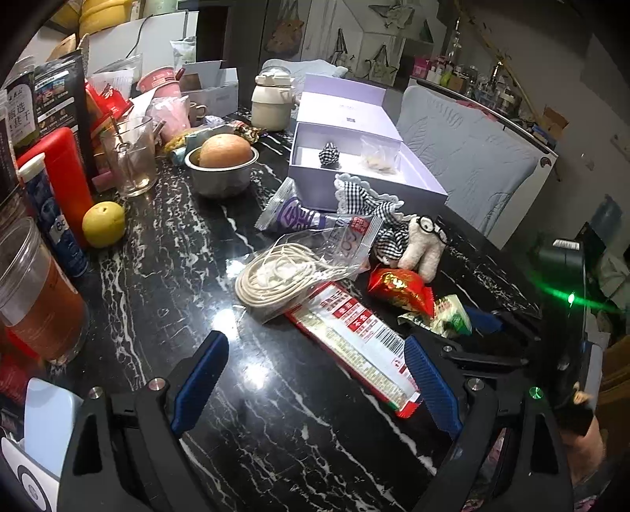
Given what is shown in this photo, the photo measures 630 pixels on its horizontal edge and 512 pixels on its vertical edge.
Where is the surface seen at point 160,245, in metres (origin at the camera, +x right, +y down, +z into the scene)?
(-0.170, -0.024, 0.229)

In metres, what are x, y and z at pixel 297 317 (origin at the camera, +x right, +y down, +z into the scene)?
(-0.014, 0.041, 0.195)

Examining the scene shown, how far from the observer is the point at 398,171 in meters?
0.44

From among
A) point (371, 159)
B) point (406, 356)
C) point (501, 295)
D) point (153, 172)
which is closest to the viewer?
point (406, 356)

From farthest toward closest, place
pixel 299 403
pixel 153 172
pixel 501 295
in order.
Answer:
pixel 153 172 → pixel 501 295 → pixel 299 403

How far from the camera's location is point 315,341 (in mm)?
188

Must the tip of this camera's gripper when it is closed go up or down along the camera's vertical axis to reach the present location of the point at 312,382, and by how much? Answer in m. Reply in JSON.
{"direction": "down", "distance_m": 0.051}

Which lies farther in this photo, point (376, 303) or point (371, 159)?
point (371, 159)

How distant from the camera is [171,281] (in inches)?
7.93

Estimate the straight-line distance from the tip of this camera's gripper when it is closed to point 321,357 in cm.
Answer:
6.1

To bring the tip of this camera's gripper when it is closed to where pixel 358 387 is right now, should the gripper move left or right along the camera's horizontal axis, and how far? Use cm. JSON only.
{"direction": "right", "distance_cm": 3.4}

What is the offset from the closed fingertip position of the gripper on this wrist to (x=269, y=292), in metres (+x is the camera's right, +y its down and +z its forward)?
(-0.034, -0.014, 0.055)

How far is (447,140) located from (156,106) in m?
0.70

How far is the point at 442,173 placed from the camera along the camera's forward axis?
57.1 centimetres

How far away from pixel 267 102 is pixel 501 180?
0.61 metres

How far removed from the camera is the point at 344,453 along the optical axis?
0.13 meters

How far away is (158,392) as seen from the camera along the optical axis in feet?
0.20

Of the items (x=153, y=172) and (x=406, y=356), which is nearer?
(x=406, y=356)

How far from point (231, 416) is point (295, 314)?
0.10m

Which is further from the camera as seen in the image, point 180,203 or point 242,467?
point 180,203

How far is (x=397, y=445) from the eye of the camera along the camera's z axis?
135 millimetres

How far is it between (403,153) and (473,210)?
10.98 inches

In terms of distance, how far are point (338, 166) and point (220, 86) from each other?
548 mm

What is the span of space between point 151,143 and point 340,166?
1.059ft

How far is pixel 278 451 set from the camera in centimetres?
12.6

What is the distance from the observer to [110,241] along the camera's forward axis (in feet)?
0.66

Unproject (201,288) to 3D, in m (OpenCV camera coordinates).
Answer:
(-0.104, 0.020, 0.204)
